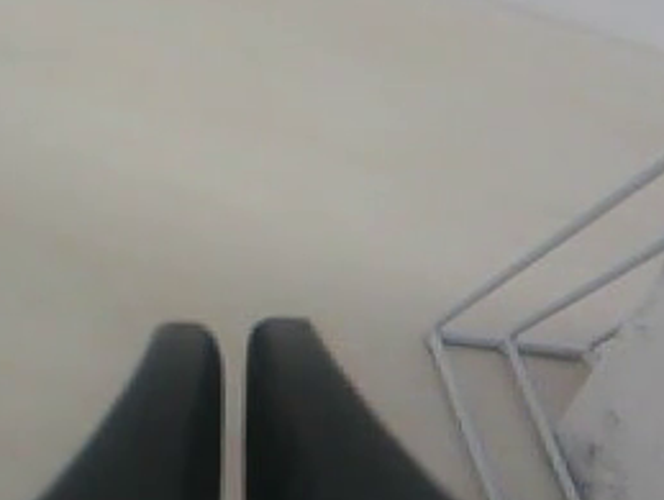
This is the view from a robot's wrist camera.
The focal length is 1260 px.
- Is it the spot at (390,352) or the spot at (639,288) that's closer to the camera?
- the spot at (390,352)
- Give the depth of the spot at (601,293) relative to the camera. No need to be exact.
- 0.51 meters
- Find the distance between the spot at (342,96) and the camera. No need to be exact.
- 0.57 meters
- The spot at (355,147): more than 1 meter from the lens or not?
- nope
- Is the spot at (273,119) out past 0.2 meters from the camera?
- yep
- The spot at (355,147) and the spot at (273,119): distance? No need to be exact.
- 0.04 meters
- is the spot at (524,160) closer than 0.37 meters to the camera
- nope
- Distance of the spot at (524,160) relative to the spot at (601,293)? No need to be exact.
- 0.09 meters
